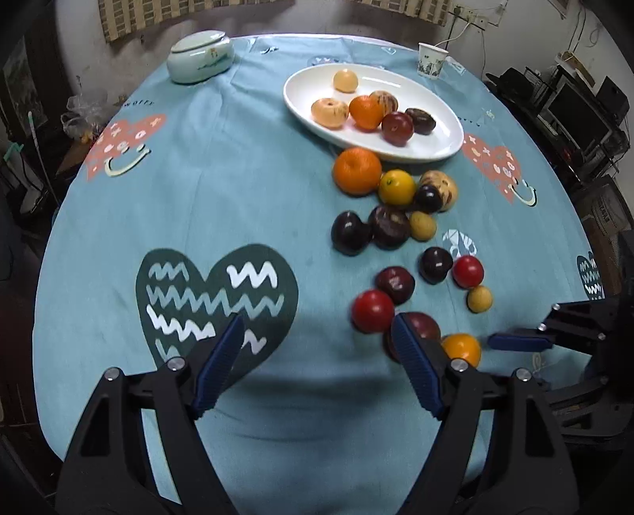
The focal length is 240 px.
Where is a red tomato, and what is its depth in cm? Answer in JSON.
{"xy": [372, 311], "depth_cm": 16.2}
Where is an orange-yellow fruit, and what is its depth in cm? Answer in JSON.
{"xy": [461, 349], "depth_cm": 14.8}
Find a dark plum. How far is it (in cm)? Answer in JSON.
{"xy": [426, 321], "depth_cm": 15.7}
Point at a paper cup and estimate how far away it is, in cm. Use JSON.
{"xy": [431, 59], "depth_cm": 36.9}
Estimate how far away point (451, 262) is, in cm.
19.2
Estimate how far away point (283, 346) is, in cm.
16.6
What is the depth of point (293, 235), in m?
0.206
